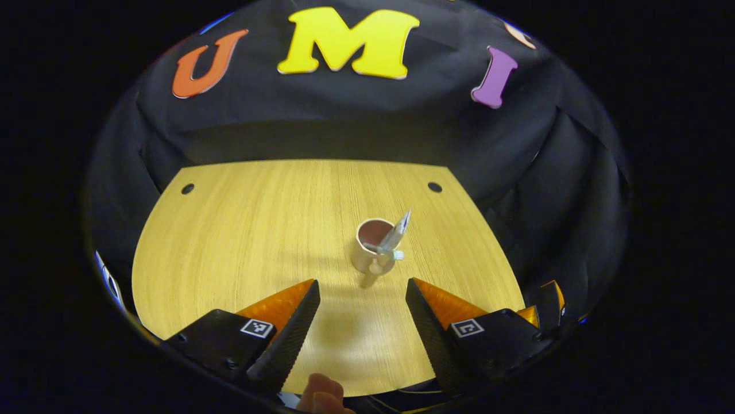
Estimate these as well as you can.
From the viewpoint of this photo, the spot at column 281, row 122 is 34.3 centimetres away.
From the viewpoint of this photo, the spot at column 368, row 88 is 32.5 centimetres away.
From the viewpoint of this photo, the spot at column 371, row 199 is 40.7 centimetres away.
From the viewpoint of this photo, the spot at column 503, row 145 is 41.5 centimetres away.
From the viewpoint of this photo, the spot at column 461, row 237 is 36.2 centimetres away.
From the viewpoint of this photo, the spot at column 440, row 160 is 46.6 centimetres away.
